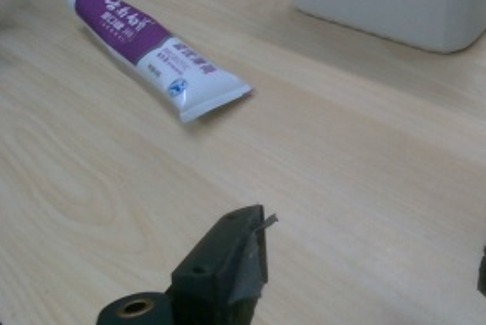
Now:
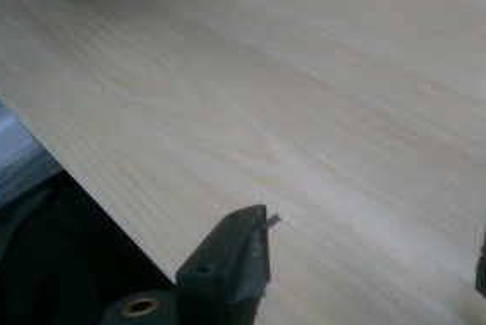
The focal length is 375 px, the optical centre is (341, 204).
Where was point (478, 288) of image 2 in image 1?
on the gripper
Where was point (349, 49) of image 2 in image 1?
[287, 175]
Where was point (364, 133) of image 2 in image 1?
[297, 276]
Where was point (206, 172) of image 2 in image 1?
hidden
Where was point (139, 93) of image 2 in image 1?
[78, 219]
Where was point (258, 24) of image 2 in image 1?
[201, 141]
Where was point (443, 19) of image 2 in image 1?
[379, 144]
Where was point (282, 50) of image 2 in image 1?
[222, 174]
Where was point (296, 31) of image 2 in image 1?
[237, 151]
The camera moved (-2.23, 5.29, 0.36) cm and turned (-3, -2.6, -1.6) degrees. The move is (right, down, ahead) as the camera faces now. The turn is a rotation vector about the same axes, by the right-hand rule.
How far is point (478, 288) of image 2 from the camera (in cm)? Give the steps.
Same point in image 1: it moves with the camera, so can't triangulate
Estimated depth ≈ 11.8 cm
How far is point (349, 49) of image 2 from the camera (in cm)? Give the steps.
Same point in image 1: (287, 175)
Lens distortion: small
Corrected for the turn = (287, 175) rotated by (3, 2.6, 1.6) degrees = (305, 154)
Shift in y = 154 - 49 = 105 px
Pixels from centre = 154 - 204 = -50 px
Depth = (focal length × move down - pixels from centre × move ahead) / shift = (375 × 5.29 - (-50) × 0.36) / 105 = (1983.75 - (-18)) / 105 = 2001.75 / 105 = 19.1 cm
